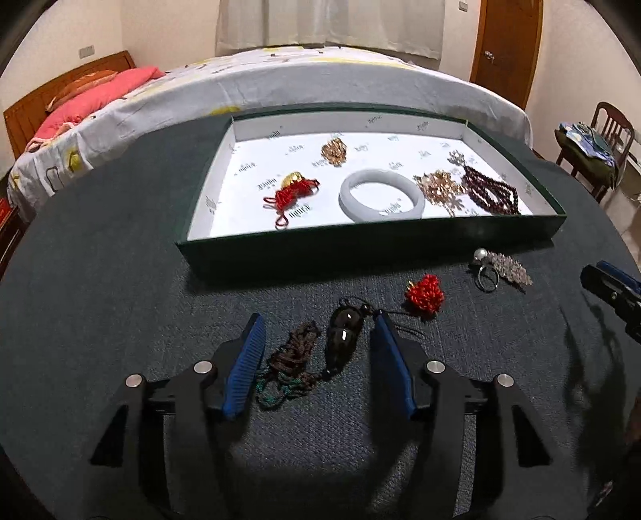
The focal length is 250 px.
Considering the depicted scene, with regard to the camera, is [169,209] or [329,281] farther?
[169,209]

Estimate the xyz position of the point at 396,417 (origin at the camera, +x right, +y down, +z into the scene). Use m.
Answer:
(0.036, 0.075, 0.096)

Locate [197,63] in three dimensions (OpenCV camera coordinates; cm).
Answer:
(-83.7, -131.8, 111.7)

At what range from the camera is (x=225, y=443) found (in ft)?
0.279

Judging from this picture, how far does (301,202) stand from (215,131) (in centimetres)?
23.6

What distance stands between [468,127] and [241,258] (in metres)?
0.350

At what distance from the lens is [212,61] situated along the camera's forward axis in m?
0.973

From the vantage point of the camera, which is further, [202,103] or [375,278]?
[202,103]

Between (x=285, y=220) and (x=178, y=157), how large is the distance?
0.201m

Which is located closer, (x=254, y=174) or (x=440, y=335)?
(x=440, y=335)

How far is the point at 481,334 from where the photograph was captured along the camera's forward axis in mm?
120

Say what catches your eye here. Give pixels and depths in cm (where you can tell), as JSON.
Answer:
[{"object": "pearl ring", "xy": [486, 274]}, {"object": "sparkly brooch", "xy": [515, 271], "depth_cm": 13.9}, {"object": "red knot charm", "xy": [295, 192], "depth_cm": 18.3}, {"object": "dark pendant", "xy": [343, 340], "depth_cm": 11.1}, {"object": "white bangle", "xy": [381, 196]}, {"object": "dark red bead bracelet", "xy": [491, 192]}]

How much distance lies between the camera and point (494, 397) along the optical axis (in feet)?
0.179

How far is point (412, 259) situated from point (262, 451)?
0.464 ft

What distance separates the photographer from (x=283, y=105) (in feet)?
1.390

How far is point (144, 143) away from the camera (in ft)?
1.062

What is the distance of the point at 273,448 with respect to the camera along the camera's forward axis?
8.6cm

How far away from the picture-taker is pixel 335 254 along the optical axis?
0.139 m
